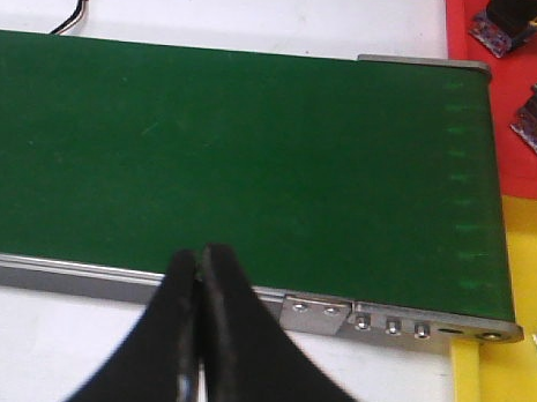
If the photo were rotated a quarter turn clockwise, would the yellow tray @ (500, 381) end up nearer the bottom or top?
bottom
If the camera were level and pointing due north, would the yellow tray @ (500, 381) be toward the west or east?
east
